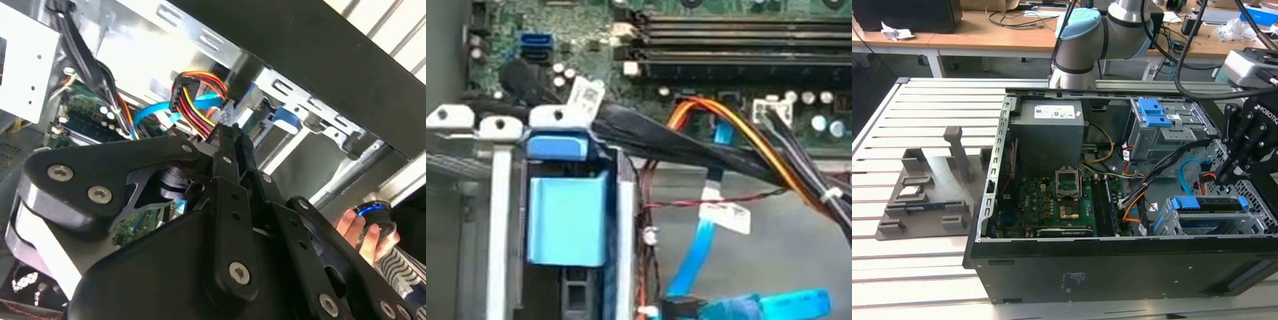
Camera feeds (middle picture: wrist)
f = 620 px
is the spot at pixel (696, 245) behind the disk at (567, 222) depth-wise
yes

closer to camera: the spot at pixel (542, 298) or the spot at pixel (454, 69)? Tell me briefly.
It's the spot at pixel (542, 298).

Tell me the distance from the viewpoint to the spot at pixel (820, 233). No need to be exact. Tell me briefly.
Its depth is about 0.34 meters.

quick check: the spot at pixel (793, 22) or the spot at pixel (436, 92) closer to cam? Tell me briefly.
It looks like the spot at pixel (436, 92) is nearer.

Estimate the distance between the camera and the spot at pixel (562, 199). No need to be exact. Tell me briefly.
0.19 meters.

Kindly provide the distance between the disk at (567, 222) and the spot at pixel (793, 22). No need to be exact. Tell me briefly.
Roughly 0.20 meters in a straight line.

